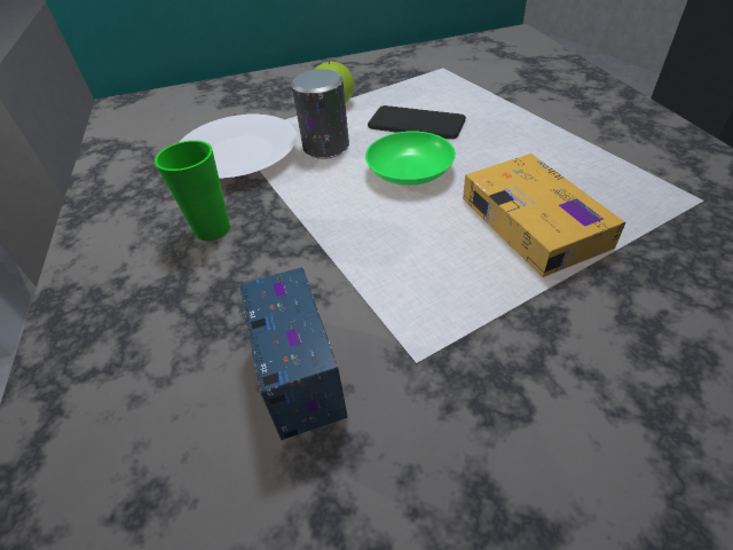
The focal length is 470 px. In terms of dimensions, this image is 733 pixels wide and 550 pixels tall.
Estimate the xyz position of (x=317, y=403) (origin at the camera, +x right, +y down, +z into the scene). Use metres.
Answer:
(-0.040, 0.106, 0.386)

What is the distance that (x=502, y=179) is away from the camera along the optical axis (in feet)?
1.920

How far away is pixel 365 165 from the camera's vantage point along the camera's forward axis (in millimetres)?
701

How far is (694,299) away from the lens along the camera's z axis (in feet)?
1.595

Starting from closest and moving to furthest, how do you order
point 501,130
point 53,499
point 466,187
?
point 53,499 → point 466,187 → point 501,130

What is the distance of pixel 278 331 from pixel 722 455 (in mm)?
371

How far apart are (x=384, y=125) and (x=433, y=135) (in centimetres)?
10.9

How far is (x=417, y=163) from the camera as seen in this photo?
68.9 cm

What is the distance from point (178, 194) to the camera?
1.794 feet

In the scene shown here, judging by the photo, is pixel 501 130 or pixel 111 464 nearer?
pixel 111 464

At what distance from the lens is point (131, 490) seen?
15.18 inches

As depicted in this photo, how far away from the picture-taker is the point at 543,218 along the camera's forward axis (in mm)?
528

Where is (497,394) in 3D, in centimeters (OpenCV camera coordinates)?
(11.9, 10.9, 42.5)

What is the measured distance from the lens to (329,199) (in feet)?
2.120

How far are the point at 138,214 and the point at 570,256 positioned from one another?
1.857 ft

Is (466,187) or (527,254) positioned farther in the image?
(466,187)

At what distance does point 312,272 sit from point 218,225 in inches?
5.64

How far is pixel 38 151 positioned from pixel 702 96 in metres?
2.423

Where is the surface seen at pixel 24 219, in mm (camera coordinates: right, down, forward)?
(-1036, -168, 1418)

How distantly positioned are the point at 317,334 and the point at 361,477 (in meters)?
0.122

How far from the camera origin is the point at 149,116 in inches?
34.29

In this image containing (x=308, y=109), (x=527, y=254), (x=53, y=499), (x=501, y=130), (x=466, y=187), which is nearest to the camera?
(x=53, y=499)

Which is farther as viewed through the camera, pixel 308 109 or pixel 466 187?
pixel 308 109
